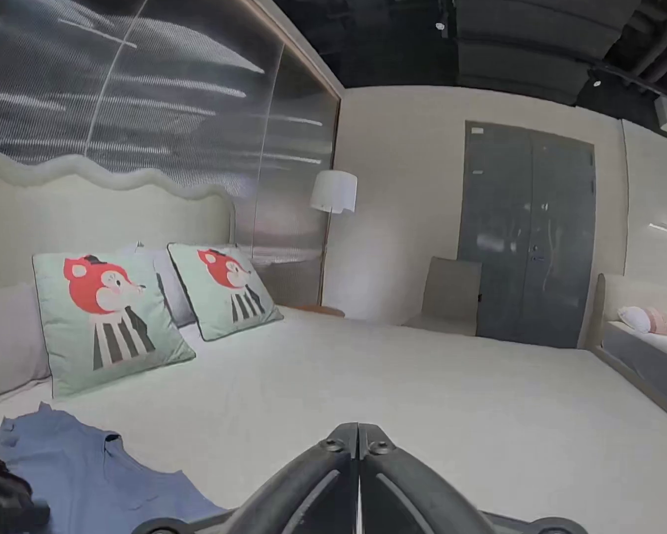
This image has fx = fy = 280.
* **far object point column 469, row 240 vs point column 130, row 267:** point column 469, row 240
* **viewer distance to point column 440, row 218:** 8.6ft
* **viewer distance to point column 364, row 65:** 9.7ft
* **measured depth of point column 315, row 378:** 2.2ft
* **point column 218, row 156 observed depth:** 5.0ft
